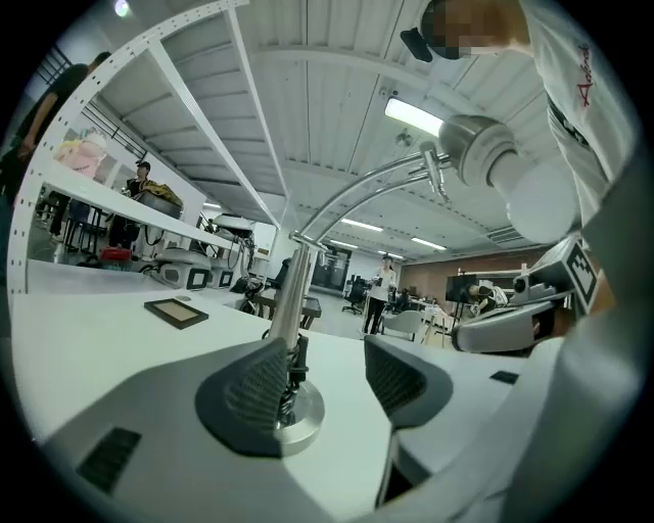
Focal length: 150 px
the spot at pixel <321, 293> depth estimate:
4.82 metres.
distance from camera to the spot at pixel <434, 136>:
1.34 metres.
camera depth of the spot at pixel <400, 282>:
5.72 metres.
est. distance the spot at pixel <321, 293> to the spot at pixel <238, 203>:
3.96 metres.
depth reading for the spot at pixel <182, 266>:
0.73 metres.
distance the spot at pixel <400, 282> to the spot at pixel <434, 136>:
5.28 metres.
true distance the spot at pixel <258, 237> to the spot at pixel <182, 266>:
4.47 metres.
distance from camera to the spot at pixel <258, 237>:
4.92 metres.
